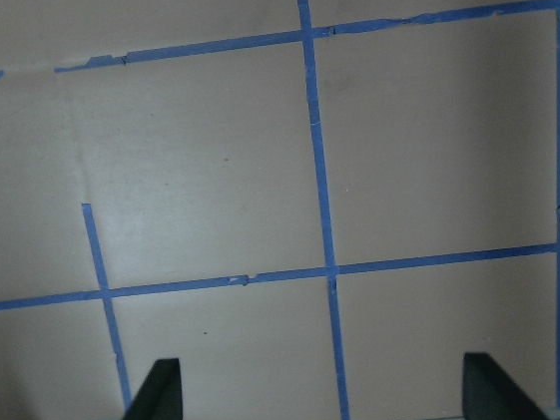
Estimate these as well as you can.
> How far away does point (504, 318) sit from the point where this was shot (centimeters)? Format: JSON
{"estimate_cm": 49.6}
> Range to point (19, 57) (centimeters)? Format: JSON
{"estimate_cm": 45.3}
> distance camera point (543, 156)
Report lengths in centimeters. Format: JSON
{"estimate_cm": 45.3}
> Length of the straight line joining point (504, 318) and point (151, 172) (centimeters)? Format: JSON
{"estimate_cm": 40.6}
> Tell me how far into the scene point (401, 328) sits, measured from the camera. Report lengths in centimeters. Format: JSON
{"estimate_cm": 50.5}
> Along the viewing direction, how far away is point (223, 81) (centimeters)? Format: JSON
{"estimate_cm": 45.0}
